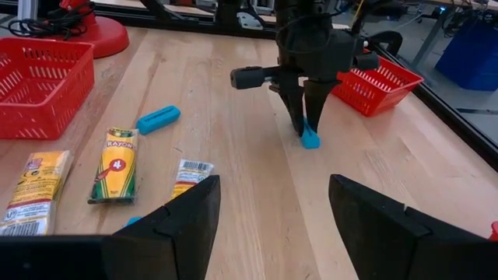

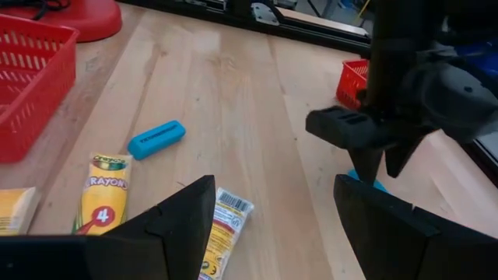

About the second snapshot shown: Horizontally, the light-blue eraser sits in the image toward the left.
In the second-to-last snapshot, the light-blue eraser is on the left.
